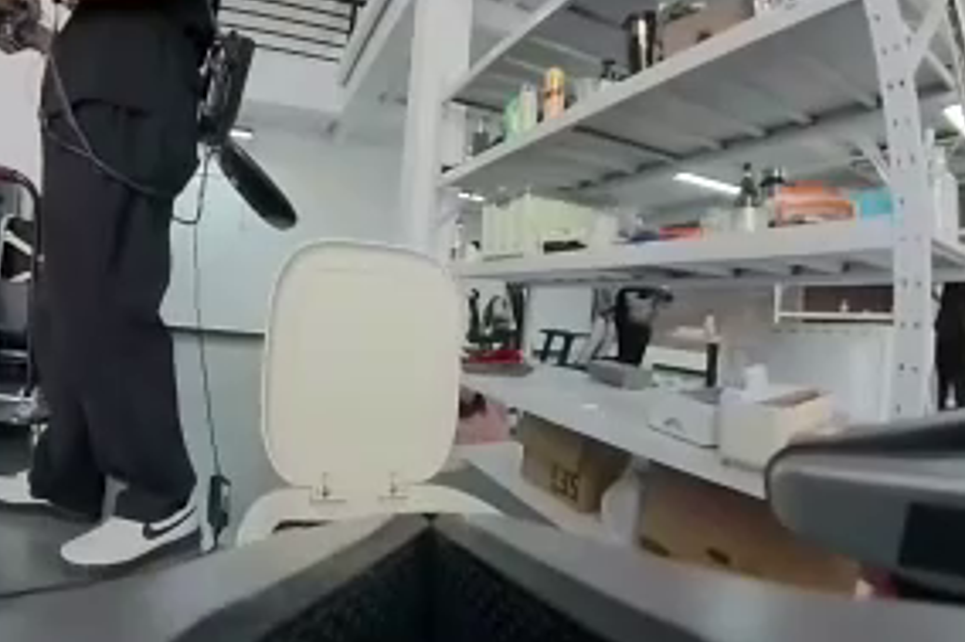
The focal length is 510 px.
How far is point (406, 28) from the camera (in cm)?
293.5
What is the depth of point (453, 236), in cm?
223.2
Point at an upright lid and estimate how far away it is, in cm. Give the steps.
Location: (358, 371)
Opposite edges: (263, 370), (460, 370)
Apparent size = 460 − 263 = 197 px
True size ≈ 18.4 cm
Distance = focal length × true size ÷ apparent size = 510 × 18.4 ÷ 197 = 47.6 cm
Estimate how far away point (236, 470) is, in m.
1.423
